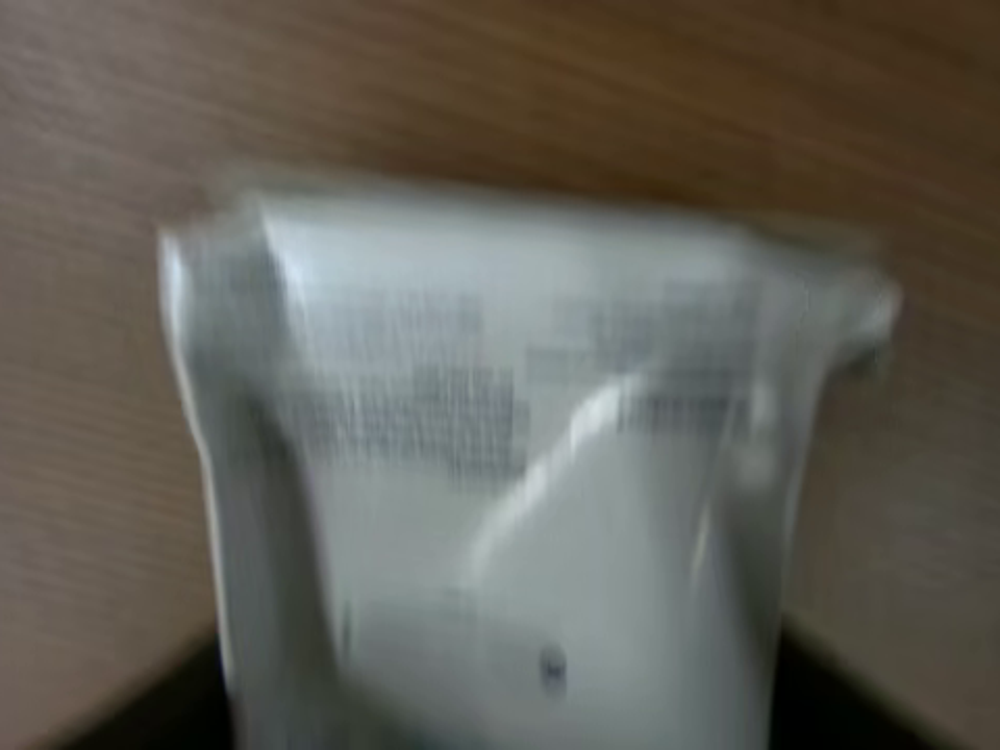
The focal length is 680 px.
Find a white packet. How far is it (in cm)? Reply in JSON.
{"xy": [503, 378], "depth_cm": 7.8}
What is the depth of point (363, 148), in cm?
8.8
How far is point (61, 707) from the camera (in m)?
0.100
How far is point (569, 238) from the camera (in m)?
0.083
